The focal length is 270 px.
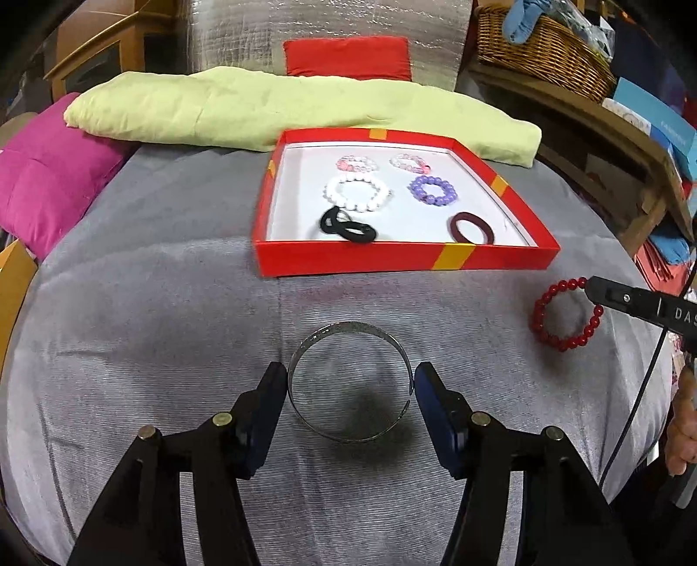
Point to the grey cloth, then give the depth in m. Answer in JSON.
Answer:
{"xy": [152, 304], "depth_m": 0.158}

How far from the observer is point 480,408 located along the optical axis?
13.0 centimetres

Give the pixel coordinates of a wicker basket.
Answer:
(540, 52)

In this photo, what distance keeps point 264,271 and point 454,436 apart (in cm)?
14.9

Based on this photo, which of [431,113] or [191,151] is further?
[431,113]

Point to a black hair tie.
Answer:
[346, 224]

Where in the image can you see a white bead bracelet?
(357,193)

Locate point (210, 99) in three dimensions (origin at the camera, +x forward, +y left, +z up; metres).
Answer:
(0.258, 0.191, 0.277)

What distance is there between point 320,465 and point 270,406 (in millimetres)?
48

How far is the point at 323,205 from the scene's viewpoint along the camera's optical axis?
232mm

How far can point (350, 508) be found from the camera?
99mm

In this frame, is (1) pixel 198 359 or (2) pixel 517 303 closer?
(1) pixel 198 359

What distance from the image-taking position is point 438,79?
68.4 cm

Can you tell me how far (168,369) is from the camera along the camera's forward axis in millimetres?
130

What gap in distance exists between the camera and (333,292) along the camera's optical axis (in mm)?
176

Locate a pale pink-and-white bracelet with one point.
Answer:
(409, 162)

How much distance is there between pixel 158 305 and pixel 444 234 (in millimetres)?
235

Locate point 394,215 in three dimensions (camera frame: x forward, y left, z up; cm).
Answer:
(22.7, -4.1, 7.4)

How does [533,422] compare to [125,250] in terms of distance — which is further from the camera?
[125,250]

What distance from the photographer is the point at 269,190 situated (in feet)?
0.710

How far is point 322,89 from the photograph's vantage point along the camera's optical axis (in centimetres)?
32.9

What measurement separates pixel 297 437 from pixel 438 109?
1.678ft

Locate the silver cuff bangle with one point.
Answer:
[348,383]
